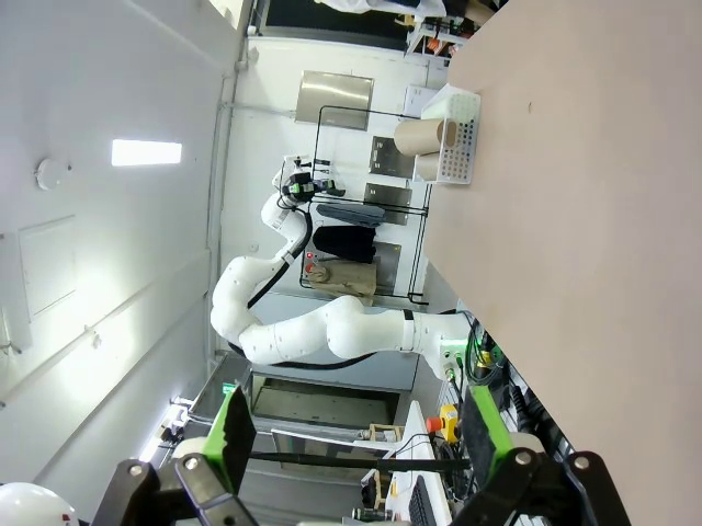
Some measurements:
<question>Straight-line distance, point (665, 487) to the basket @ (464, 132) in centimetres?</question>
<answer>71.1</answer>
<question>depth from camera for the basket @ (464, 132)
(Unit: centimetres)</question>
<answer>74.8</answer>
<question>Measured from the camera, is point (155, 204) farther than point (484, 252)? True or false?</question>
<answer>true</answer>
